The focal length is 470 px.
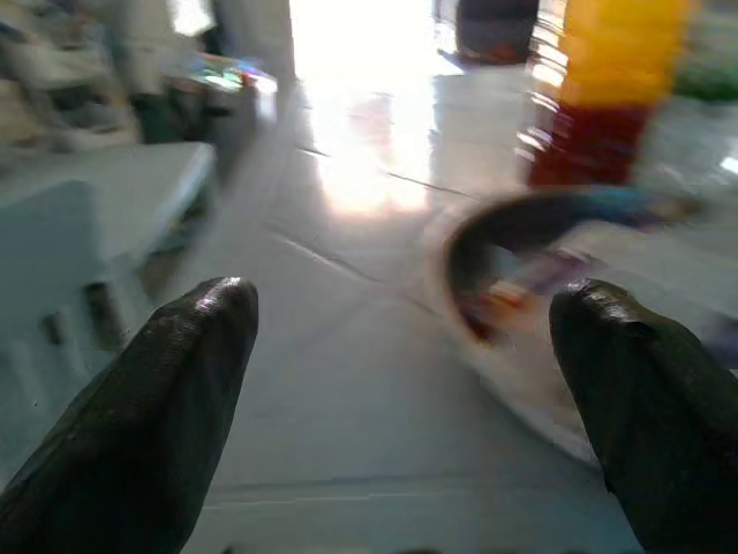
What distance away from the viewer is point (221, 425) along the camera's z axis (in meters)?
0.08

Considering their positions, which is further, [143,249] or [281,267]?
[143,249]

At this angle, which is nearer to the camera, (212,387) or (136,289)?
(212,387)

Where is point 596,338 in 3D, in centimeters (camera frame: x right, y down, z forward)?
(4.0, 1.1, 8.3)

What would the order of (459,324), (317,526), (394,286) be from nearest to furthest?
(317,526) → (459,324) → (394,286)

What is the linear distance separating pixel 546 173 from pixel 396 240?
0.10m

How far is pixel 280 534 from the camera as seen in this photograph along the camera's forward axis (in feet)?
0.40

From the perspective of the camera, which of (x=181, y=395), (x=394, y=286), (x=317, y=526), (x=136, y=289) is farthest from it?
(x=136, y=289)

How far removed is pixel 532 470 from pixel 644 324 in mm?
76

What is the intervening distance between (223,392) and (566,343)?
67 millimetres

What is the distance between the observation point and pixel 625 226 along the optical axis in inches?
7.64

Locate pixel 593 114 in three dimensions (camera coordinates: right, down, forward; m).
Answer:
(0.117, -0.087, 0.249)

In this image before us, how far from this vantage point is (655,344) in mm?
70

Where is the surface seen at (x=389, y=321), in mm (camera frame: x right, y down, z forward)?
(7, 19, 197)

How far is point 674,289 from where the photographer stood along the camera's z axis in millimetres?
154

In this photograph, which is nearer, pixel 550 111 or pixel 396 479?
pixel 396 479

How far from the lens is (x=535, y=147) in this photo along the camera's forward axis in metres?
0.29

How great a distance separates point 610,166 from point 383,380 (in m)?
0.18

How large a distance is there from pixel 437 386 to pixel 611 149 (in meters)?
0.18

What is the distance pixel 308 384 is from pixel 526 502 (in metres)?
0.08

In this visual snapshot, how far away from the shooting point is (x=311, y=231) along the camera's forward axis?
0.28 meters

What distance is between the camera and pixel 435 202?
0.31 m

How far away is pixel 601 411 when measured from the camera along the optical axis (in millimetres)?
80
